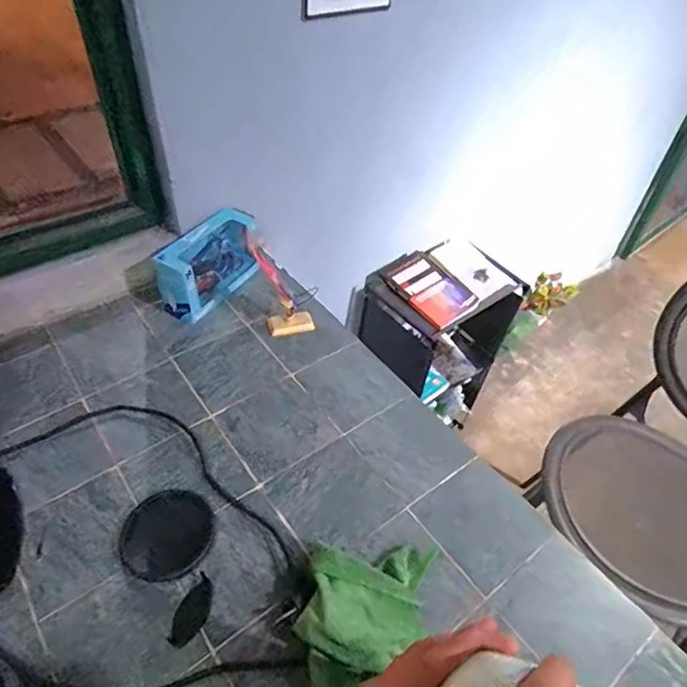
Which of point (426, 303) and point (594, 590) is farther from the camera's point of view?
point (426, 303)

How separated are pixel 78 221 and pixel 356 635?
860 mm

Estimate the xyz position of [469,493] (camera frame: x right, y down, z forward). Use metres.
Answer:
(0.186, 0.221, 0.763)

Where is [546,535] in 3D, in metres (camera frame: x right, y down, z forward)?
(0.282, 0.267, 0.720)

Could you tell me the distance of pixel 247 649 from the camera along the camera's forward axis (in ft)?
1.974

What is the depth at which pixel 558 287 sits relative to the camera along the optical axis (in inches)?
97.08

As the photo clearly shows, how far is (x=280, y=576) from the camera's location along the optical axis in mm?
658

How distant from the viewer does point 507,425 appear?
2.127 meters

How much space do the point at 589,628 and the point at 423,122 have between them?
5.015 ft

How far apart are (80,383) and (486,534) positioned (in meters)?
0.691

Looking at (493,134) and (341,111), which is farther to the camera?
(493,134)

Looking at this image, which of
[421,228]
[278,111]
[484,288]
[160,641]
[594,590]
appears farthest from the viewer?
[421,228]

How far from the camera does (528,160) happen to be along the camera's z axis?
198.7 centimetres

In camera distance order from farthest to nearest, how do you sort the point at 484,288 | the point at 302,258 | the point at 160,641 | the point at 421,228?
the point at 421,228 > the point at 302,258 > the point at 484,288 > the point at 160,641

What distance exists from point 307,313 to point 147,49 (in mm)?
520

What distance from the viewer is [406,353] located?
1426 mm

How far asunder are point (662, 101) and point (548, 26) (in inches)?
32.82

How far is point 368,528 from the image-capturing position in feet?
2.330

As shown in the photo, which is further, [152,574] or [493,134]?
[493,134]

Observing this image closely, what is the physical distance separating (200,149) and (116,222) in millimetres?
335

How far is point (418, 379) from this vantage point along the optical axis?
1412mm

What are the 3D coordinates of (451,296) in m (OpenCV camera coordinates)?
(0.301, -0.130, 1.435)

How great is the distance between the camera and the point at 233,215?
3.348ft
